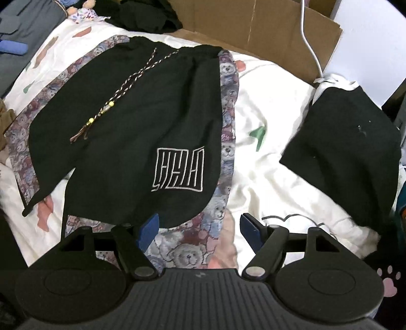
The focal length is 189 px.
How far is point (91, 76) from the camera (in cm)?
37.5
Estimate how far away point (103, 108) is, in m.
0.339
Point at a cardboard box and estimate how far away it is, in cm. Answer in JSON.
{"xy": [266, 33], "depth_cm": 38.8}
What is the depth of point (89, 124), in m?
0.325
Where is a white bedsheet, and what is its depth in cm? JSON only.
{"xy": [266, 165], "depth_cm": 30.6}
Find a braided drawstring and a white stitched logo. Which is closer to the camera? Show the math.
Braided drawstring: at (120, 91), depth ≈ 35.5 cm
White stitched logo: at (180, 170), depth ≈ 28.2 cm
Depths: 28.2 < 35.5
Closer to the camera: white stitched logo
